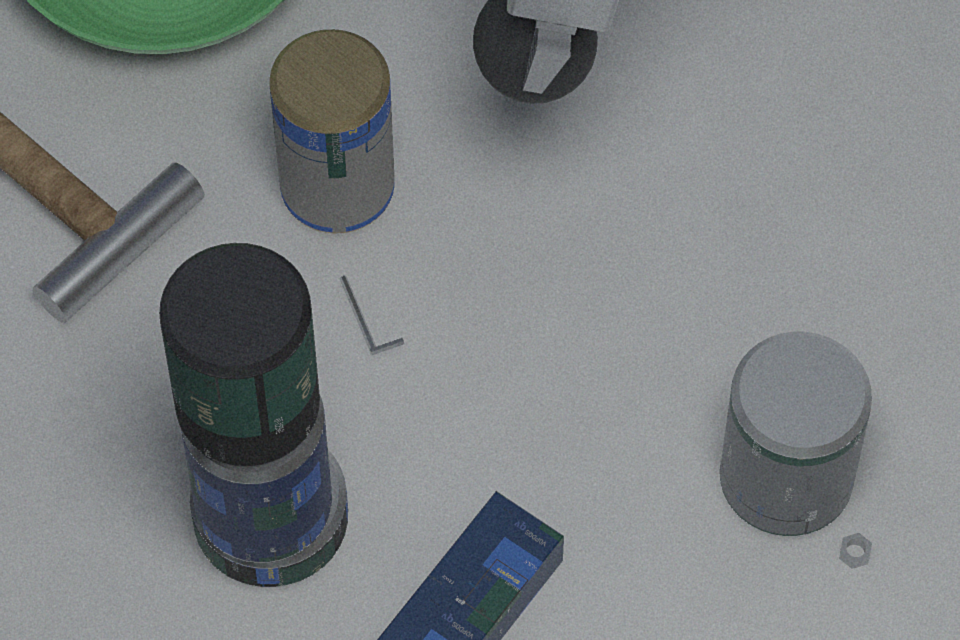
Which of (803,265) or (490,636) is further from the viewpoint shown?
(803,265)

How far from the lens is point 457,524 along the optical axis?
195.7 cm

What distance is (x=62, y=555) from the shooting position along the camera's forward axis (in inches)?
76.71

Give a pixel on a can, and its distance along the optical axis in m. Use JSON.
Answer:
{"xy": [333, 130], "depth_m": 1.934}

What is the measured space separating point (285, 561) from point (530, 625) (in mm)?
138

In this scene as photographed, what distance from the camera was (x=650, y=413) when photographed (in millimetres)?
1988

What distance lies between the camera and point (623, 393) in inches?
78.48

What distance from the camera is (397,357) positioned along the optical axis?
200.4 centimetres

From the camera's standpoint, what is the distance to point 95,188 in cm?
205.4

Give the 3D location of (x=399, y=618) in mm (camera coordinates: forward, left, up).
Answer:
(1893, 43, -158)

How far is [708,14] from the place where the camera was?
6.913ft

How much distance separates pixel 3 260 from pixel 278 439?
31.0 centimetres

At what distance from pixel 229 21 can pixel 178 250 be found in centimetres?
14.7

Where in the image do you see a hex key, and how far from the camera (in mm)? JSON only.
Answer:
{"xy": [363, 323], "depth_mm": 2009}

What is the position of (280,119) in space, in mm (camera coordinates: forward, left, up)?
(1949, 109, 110)

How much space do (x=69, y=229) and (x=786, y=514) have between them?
0.446 meters

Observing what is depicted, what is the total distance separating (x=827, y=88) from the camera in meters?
2.084
